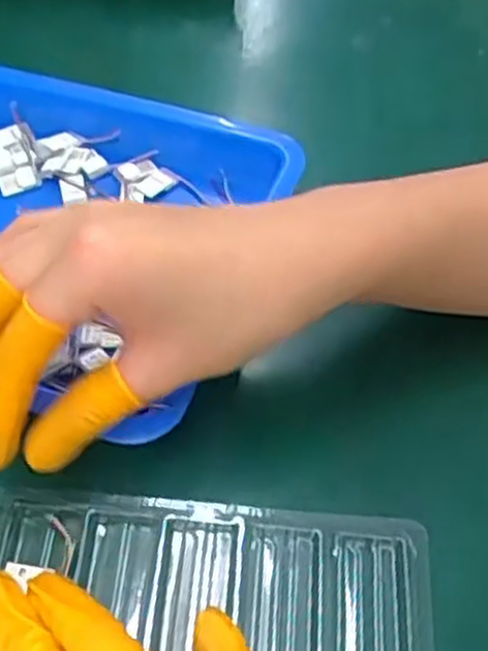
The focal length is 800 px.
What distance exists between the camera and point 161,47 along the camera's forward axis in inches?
19.95

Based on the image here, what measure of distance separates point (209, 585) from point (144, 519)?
0.106ft

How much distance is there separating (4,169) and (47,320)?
17.4 cm

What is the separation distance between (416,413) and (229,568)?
0.328 feet

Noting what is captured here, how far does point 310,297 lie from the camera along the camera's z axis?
10.25 inches

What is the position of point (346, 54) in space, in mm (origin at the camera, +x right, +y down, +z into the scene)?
(58, -156, 470)

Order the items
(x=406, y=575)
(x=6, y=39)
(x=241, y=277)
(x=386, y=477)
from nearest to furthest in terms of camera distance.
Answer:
(x=241, y=277)
(x=406, y=575)
(x=386, y=477)
(x=6, y=39)

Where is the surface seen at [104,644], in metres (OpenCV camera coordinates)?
(-0.041, 0.093, 0.233)

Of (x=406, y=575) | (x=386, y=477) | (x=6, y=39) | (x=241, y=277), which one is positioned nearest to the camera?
(x=241, y=277)

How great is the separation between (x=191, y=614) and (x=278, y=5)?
0.366 m

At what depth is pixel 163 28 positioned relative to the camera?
0.501 m

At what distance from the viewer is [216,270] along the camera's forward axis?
0.813ft

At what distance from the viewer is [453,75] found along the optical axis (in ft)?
1.484

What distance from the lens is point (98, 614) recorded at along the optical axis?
0.241m

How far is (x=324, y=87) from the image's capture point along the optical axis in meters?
0.482

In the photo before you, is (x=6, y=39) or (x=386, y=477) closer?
(x=386, y=477)

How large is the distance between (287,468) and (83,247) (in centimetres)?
13.2

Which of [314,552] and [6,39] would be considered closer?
[314,552]

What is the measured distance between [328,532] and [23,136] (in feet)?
0.809

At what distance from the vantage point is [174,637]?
0.890ft

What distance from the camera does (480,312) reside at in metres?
0.323

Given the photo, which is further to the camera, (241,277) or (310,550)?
(310,550)

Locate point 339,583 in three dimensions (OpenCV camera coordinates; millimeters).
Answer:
(32, 89, 280)
